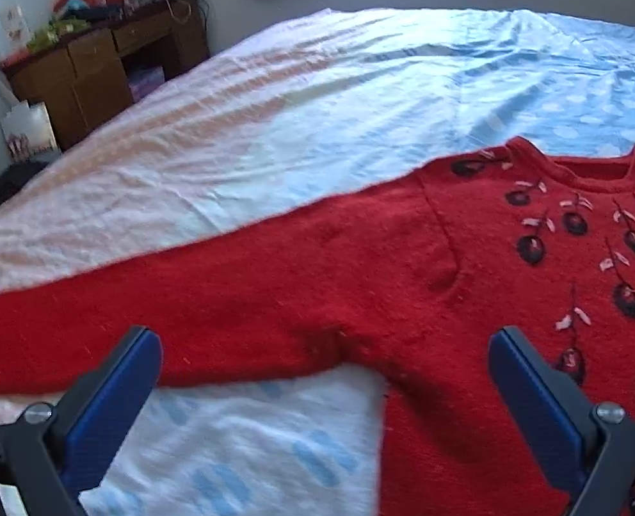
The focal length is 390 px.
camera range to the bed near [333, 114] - 46.2 centimetres
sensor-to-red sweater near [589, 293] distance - 19.7 centimetres
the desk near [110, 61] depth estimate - 147.2 centimetres
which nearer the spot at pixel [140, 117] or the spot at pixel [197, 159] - the spot at pixel [197, 159]
